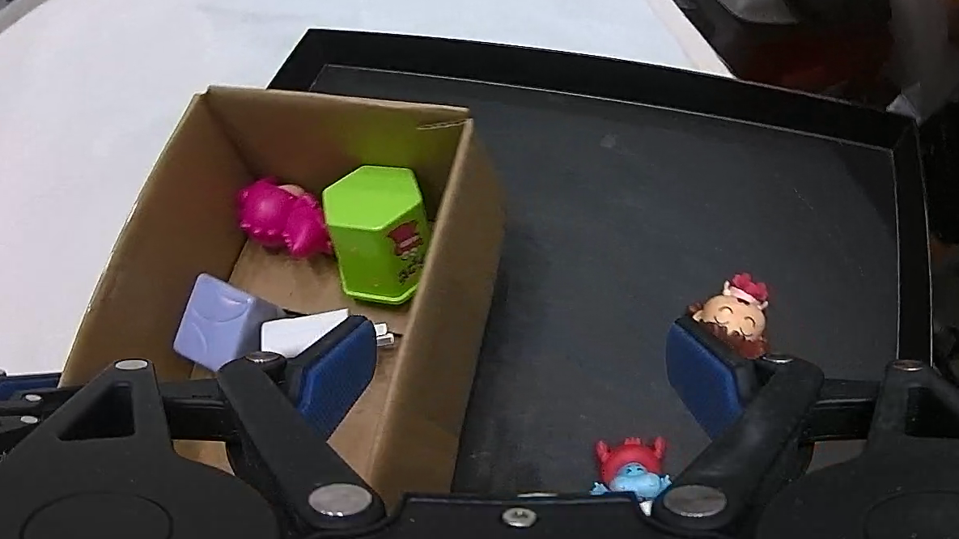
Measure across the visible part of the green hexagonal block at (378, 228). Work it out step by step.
Actual span ≈ 7.0 cm
Endpoints: (362, 167), (398, 303)
Apparent span = √((398 - 362)² + (303 - 167)²) = 141 px
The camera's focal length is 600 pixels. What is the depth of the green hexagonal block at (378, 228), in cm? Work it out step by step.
Distance from the camera = focal length × actual span / apparent span = 600 × 7.0 / 141 = 29.8 cm
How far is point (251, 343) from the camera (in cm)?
26.5
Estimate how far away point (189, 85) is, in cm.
43.9
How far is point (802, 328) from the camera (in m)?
0.291
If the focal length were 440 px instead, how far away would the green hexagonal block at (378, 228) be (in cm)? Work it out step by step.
Distance from the camera = focal length × actual span / apparent span = 440 × 7.0 / 141 = 21.8 cm
